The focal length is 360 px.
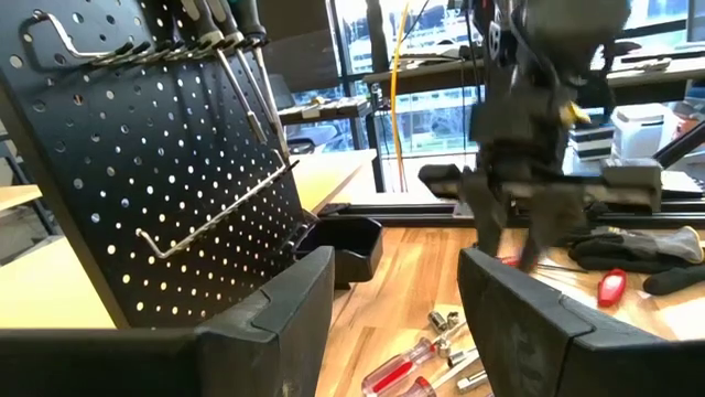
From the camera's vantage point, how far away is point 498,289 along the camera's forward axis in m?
0.08

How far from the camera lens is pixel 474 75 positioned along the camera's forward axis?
3.035 ft

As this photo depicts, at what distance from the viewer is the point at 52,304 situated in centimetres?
67.3

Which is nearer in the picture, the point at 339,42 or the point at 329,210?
the point at 329,210

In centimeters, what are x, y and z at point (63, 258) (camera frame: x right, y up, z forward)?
(-72.8, -14.0, 87.7)

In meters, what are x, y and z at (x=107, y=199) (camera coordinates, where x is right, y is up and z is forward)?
(-0.178, 0.002, 0.253)

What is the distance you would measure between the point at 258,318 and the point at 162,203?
27.8 cm

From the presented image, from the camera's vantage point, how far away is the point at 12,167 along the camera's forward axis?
271.3 centimetres

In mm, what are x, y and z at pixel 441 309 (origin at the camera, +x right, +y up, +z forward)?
(118, -147, 491)

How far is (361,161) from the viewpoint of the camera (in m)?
1.25

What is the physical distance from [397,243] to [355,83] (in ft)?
9.73

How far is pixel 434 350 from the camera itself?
42.5 cm

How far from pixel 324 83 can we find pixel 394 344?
3212 millimetres

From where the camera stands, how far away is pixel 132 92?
0.28 metres

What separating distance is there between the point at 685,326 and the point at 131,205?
0.57 metres

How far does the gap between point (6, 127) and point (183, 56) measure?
15.4cm

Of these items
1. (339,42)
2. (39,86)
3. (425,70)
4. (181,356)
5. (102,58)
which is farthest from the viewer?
(339,42)

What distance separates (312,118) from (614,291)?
1.84m

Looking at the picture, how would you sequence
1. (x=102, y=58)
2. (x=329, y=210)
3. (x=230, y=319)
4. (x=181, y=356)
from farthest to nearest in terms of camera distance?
(x=329, y=210), (x=102, y=58), (x=230, y=319), (x=181, y=356)

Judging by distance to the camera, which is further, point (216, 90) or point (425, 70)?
point (425, 70)

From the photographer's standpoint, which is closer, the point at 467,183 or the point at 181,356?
the point at 181,356

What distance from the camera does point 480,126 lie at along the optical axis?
0.26 meters

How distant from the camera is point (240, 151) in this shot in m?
0.41
